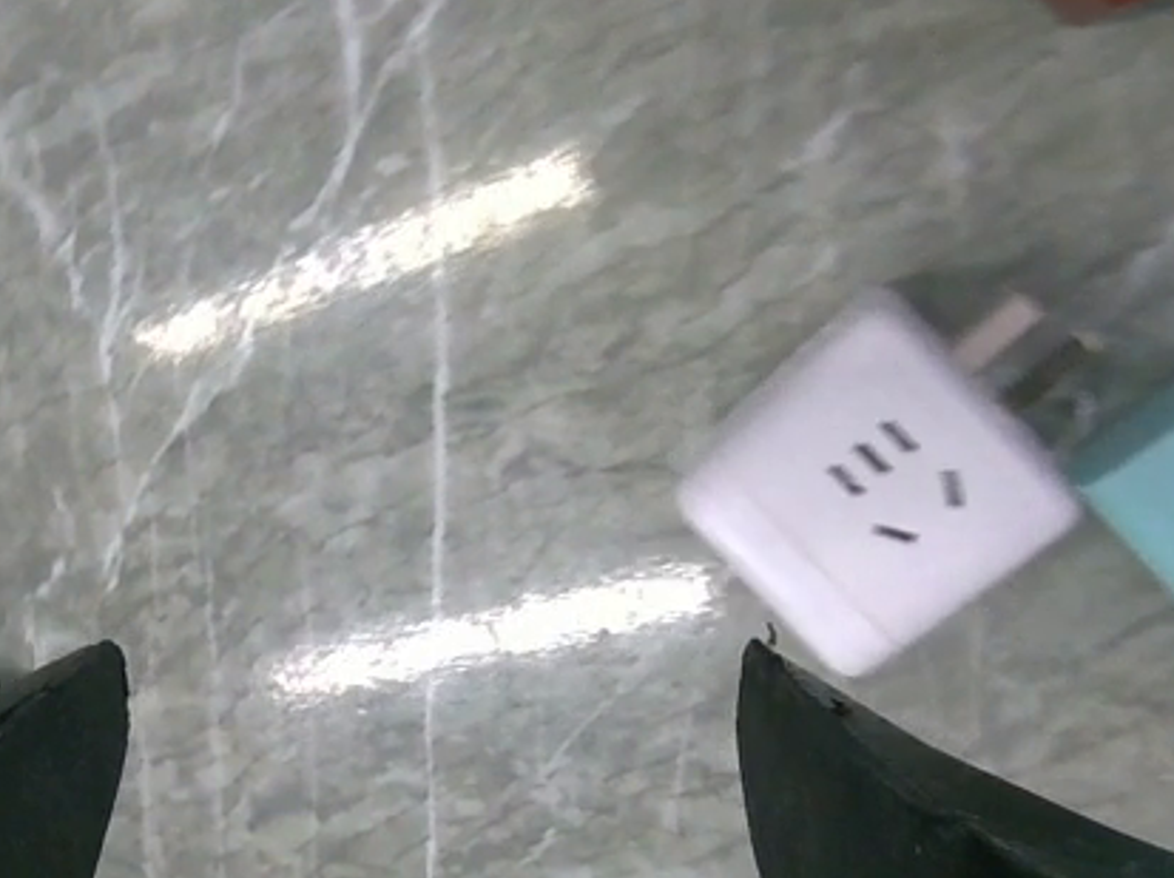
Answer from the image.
Q: Is a small leftward camera yaw a good way to centre the white adapter?
A: no
Q: If every pixel's x is replaced by image width minus x, does the white adapter then sit to the left or right of the white strip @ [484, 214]?
A: left
Q: If paint floods the photo upward from the bottom, does the white strip stay clear of it longer than the white adapter?
A: yes
